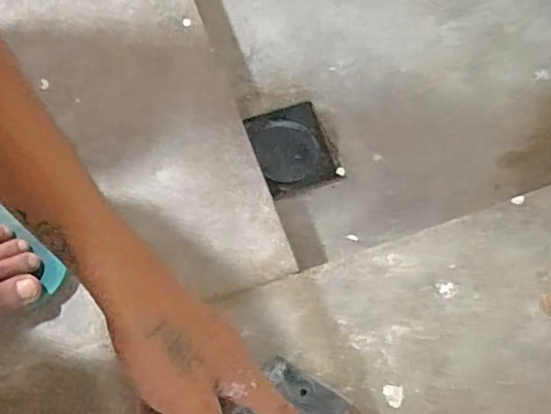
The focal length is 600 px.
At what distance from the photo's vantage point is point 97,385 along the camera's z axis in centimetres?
49.3

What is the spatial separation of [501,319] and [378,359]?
4.62 inches

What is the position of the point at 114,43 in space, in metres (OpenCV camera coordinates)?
(-0.166, -0.168, 0.612)

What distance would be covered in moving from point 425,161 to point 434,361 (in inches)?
9.89

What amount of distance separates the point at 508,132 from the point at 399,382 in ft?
1.141

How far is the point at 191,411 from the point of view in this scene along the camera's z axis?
30.8 centimetres

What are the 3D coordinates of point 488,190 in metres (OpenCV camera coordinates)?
(0.238, -0.018, 0.691)

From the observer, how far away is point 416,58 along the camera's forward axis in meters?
0.735

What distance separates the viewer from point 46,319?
0.512m

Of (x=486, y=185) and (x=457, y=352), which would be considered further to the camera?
(x=486, y=185)

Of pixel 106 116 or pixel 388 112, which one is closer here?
pixel 106 116

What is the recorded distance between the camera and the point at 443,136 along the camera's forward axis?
27.87 inches

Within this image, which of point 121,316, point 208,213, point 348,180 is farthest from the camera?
point 348,180

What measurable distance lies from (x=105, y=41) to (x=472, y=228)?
0.407 m

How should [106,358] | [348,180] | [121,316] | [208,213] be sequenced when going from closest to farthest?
[121,316], [106,358], [208,213], [348,180]

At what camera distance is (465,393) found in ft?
1.696

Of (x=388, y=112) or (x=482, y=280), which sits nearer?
(x=482, y=280)

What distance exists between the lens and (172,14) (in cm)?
62.5

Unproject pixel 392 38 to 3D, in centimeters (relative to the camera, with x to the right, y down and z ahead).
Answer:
(14.0, -20.3, 74.2)

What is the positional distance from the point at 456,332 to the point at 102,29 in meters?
0.456

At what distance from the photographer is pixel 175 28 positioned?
2.041 feet

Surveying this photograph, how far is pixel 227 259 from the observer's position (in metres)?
0.543

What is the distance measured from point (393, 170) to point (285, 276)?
0.217m
